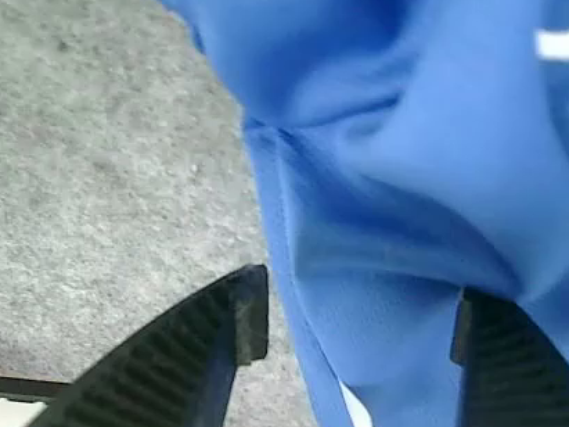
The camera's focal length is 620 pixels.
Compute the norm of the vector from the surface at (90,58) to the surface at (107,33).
0.9 cm
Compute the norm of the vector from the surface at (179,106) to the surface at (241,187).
2.9 cm
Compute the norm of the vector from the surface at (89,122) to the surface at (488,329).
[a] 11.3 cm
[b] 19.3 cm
a
